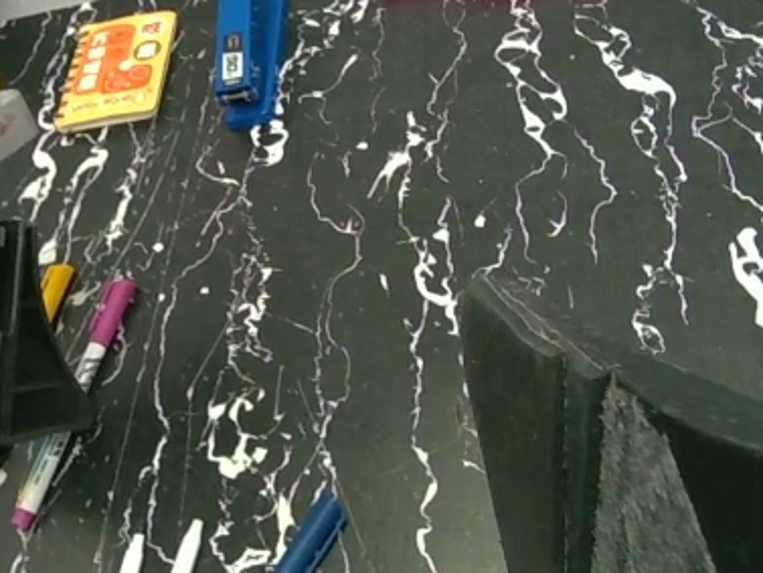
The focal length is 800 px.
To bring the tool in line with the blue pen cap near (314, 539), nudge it right.
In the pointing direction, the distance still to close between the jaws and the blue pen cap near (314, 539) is 2.2 centimetres.
